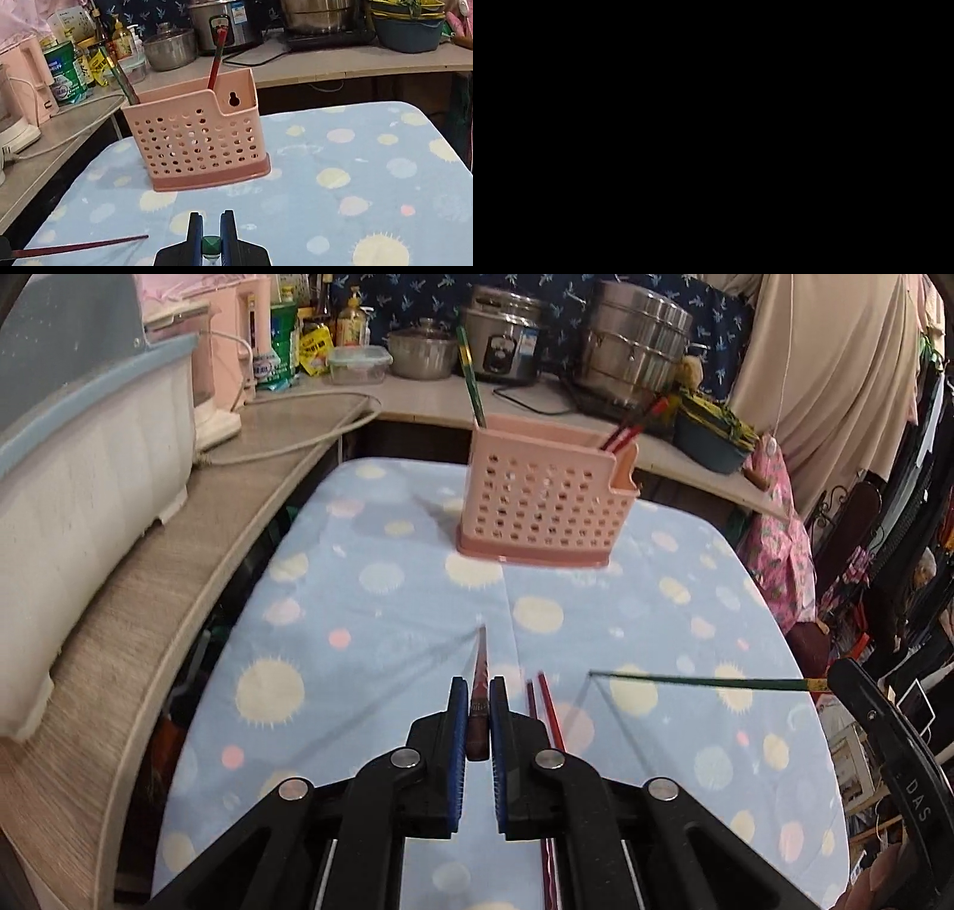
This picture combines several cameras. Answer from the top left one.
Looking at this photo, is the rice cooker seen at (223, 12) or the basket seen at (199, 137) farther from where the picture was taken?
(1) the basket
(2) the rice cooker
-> (2)
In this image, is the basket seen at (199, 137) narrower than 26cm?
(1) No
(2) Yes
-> (2)
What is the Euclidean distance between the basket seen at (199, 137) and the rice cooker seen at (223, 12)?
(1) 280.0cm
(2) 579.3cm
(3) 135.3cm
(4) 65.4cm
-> (4)
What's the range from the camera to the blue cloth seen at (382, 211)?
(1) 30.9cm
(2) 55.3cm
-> (1)
